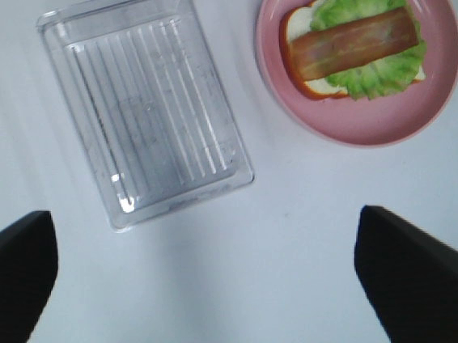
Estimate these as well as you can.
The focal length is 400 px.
gripper-frame in-plane fingertip move to the sandwich at pixel column 354, row 44 ... Right 14.7 cm, then up 1.3 cm.
end effector tip to the plate at pixel column 380, row 120 distance ... 34.3 cm.
L/R of the lettuce at pixel column 386, row 76 w.r.t. gripper ... Right.
forward reach from fingertips to the lettuce at pixel column 386, row 76 ... 28.4 cm.
the sandwich at pixel column 354, row 44 distance along gripper axis ... 28.8 cm.
